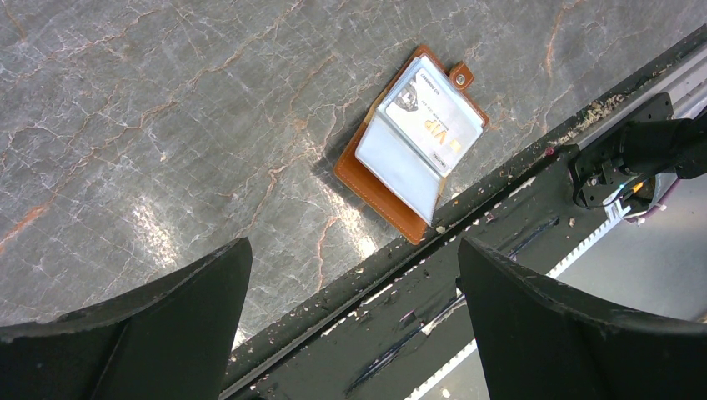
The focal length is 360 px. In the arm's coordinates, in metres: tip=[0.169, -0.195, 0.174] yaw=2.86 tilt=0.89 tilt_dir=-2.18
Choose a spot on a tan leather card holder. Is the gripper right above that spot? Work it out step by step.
Tan leather card holder: pixel (352, 172)
Going straight down, the gripper lands at: (283, 214)
Error right in the image ≈ 0.049 m
Error up in the image ≈ 0.034 m
Image right, in the arm's axes = (cos(yaw), sin(yaw)) = (cos(2.86), sin(2.86)) = (-0.961, 0.278)
Image up, in the arm's axes = (-sin(yaw), cos(yaw)) = (-0.278, -0.961)
Move = error right × image right + error up × image up = 0.049 × (-0.961, 0.278) + 0.034 × (-0.278, -0.961) = (-0.057, -0.019) m
Target = tip + move = (0.169, -0.195) + (-0.057, -0.019) = (0.112, -0.214) m
Distance to move = √((-0.057)² + (-0.019)²) = 0.060 m
Lined up (within 0.02 m)? 0.060 ≥ 0.02, so no
